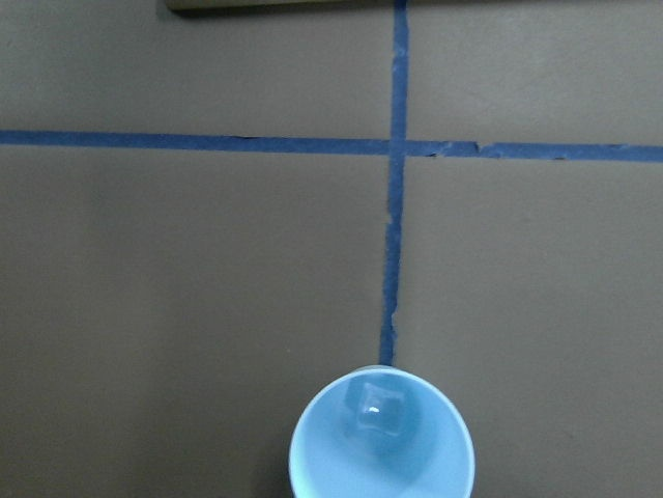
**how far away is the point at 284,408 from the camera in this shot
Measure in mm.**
The z-distance from the camera to the point at 284,408 is 287 mm.

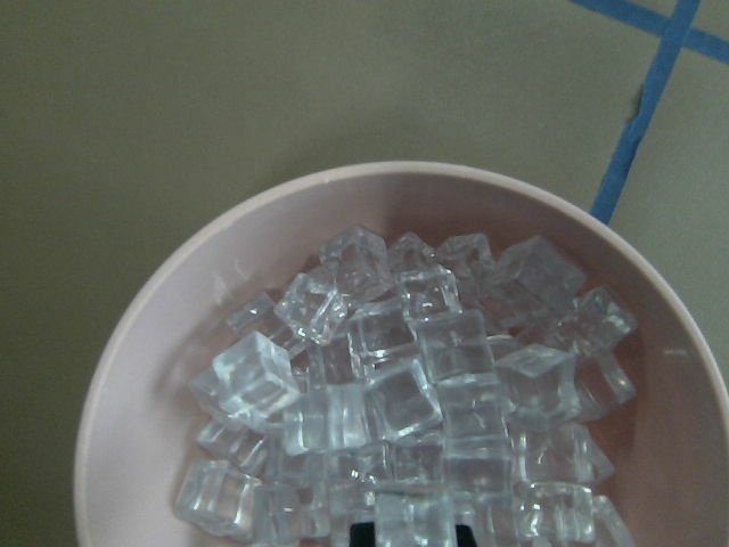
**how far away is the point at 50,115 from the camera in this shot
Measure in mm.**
The z-distance from the camera to the point at 50,115 is 259 mm.

